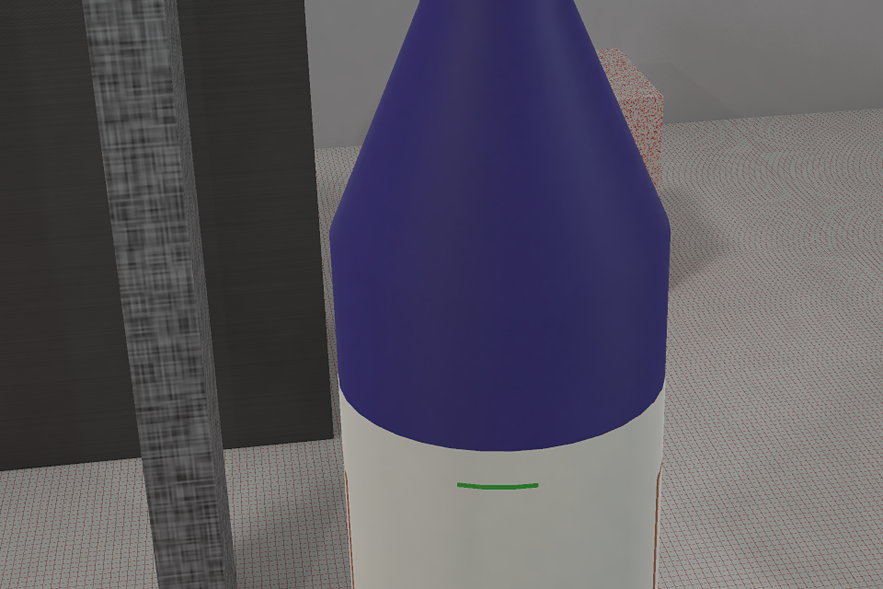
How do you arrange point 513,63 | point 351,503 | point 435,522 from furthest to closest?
point 351,503 → point 435,522 → point 513,63

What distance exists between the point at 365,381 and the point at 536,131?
68mm

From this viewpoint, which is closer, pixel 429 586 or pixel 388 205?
pixel 388 205

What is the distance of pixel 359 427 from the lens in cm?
33.8

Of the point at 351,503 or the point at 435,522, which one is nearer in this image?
the point at 435,522

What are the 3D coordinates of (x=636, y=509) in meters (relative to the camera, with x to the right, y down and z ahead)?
(0.044, 0.048, 0.342)

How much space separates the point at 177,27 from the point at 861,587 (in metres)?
1.055

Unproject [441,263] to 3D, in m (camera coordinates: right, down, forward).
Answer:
(0.000, -0.006, 0.307)

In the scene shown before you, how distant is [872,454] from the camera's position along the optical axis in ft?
7.044

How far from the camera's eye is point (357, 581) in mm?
363

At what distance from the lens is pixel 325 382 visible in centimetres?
218.4

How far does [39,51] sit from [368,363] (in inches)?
67.25

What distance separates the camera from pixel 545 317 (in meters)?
0.308

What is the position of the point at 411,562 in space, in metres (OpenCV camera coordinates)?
(-0.007, 0.060, 0.340)

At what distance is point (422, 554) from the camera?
337mm

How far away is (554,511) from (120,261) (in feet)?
3.740

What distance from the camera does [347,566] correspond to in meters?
1.936

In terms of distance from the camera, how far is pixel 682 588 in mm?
1873

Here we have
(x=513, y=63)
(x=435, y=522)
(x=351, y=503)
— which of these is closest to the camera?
(x=513, y=63)

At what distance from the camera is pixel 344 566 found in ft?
6.353

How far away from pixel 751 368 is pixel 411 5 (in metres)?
1.290

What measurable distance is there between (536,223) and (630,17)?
10.312ft

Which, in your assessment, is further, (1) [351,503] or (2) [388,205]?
(1) [351,503]
